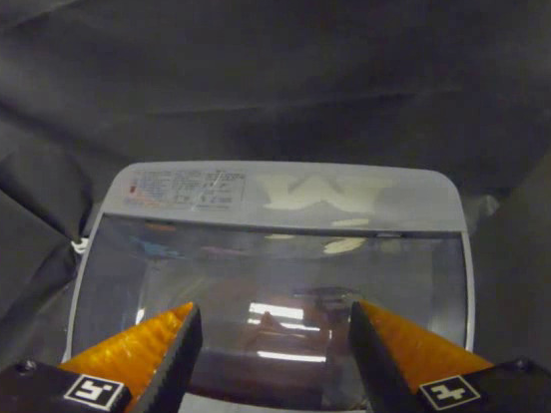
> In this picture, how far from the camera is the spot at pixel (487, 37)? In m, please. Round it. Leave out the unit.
0.23
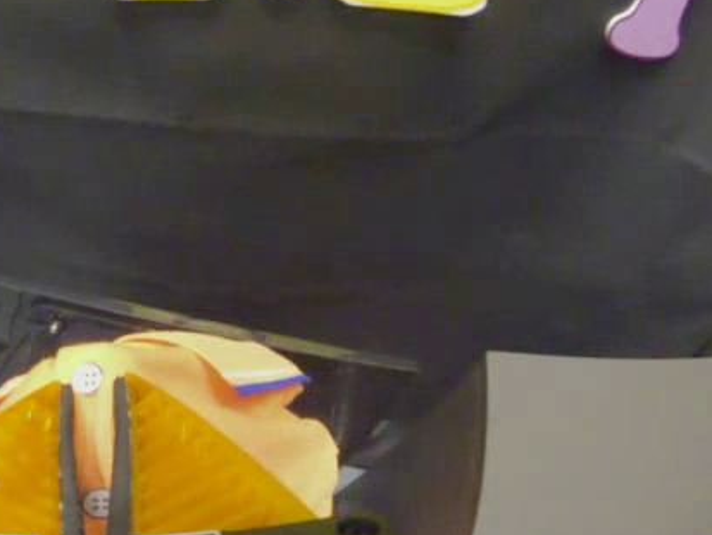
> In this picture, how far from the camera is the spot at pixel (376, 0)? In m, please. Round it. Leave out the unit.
0.47
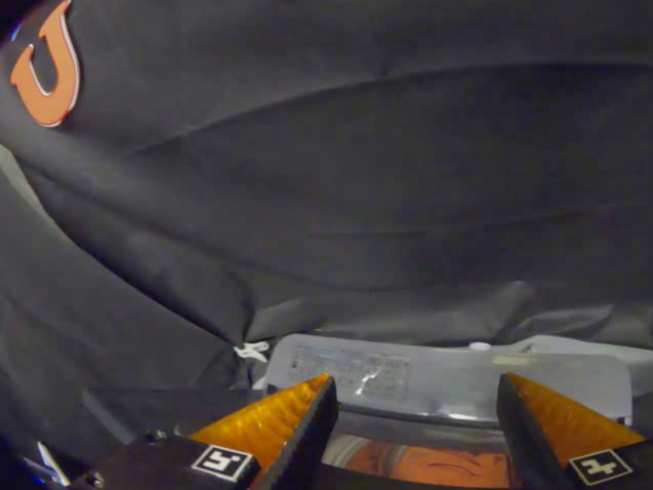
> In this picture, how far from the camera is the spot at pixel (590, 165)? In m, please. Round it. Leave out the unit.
0.26
